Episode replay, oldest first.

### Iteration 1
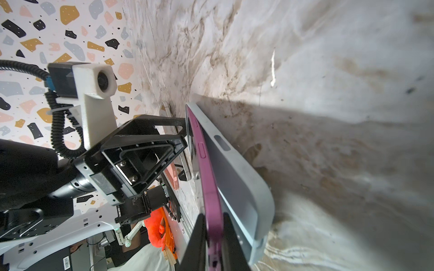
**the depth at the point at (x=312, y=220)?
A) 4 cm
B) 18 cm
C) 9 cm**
C)

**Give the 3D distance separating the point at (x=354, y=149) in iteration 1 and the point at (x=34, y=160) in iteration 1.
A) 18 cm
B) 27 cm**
B)

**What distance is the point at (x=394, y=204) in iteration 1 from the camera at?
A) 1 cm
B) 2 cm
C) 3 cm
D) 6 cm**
D)


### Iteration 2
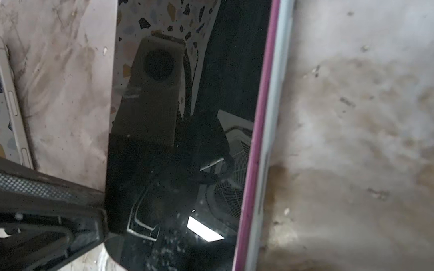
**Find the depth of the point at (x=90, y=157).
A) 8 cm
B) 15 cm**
B)

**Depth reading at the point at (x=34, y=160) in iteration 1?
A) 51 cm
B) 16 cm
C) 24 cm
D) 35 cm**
B)

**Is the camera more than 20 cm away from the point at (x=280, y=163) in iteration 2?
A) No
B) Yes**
A)


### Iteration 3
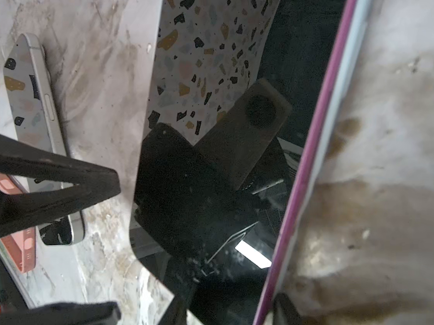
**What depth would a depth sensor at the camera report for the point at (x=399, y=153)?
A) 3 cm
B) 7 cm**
B)

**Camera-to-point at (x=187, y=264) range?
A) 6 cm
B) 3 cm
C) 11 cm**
C)


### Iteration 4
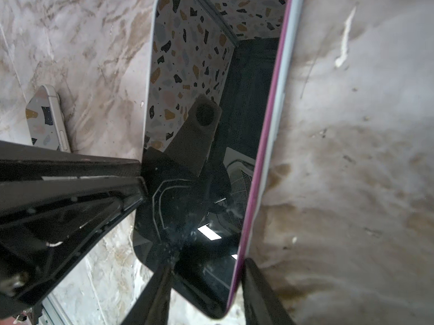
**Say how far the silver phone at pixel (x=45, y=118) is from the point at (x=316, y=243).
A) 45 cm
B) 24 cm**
B)

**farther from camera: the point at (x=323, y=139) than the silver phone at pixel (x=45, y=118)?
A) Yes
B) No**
B)

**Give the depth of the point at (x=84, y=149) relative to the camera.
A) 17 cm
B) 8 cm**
A)

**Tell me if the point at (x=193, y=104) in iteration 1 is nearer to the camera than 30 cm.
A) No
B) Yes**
B)

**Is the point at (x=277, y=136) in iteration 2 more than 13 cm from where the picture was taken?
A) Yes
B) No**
B)

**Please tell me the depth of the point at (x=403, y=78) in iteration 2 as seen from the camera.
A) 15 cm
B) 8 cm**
B)

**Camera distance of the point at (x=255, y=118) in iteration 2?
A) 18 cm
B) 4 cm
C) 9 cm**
C)

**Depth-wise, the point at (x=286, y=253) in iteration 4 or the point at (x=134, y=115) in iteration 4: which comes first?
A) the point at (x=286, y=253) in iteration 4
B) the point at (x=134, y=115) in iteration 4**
A)

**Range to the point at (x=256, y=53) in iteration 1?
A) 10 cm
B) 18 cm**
A)

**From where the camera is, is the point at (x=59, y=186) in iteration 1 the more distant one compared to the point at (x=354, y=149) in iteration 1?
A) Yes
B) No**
A)

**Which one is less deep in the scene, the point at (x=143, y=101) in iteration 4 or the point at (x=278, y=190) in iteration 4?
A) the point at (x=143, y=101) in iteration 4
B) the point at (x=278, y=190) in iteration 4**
B)

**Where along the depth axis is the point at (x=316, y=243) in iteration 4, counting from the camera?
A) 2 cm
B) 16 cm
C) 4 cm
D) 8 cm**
D)

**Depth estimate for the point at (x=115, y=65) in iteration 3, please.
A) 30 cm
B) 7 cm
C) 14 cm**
C)

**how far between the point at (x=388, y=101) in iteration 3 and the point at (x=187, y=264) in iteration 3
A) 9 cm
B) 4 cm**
A)

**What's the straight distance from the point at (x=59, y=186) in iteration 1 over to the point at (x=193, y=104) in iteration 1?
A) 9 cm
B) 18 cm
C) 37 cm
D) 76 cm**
B)

